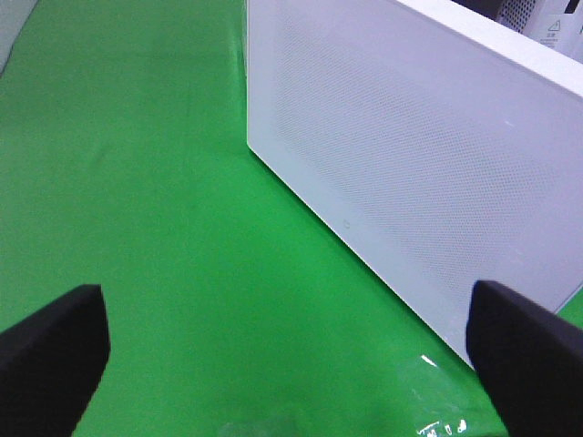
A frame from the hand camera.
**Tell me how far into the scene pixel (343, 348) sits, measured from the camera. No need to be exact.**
39 cm.

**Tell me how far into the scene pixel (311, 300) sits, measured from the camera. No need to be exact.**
42 cm.

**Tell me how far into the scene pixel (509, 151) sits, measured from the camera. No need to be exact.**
26 cm.

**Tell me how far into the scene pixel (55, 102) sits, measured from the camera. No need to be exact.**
61 cm.

